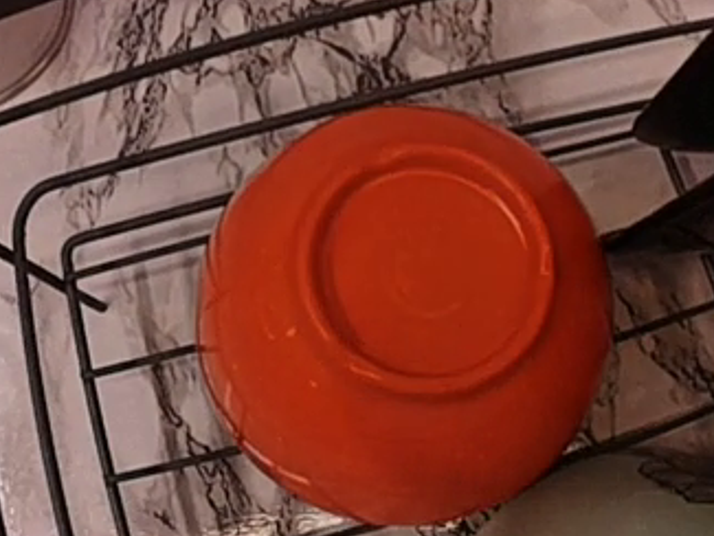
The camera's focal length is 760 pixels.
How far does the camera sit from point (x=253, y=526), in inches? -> 8.6 inches
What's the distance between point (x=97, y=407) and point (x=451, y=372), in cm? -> 10.8 centimeters
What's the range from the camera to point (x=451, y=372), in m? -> 0.157 meters
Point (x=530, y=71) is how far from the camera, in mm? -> 253 millimeters
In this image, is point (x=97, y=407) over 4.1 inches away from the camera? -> Yes
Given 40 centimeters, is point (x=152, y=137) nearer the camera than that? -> Yes
